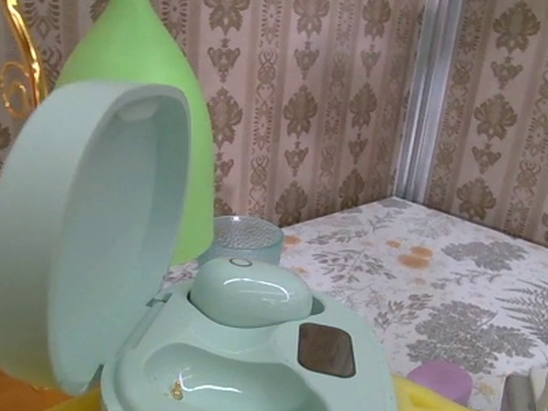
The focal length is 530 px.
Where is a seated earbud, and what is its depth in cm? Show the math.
Position in the image: (248, 291)
Opposite edges: (190, 286), (314, 300)
Apparent size = √((314 − 190)² + (300 − 286)²) = 125 px
Real size ≈ 2.1 cm
Depth = focal length × real size ÷ apparent size = 530 × 2.1 ÷ 125 = 8.9 cm
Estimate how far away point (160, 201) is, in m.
0.101
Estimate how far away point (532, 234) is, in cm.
82.0
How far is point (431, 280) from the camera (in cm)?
63.1
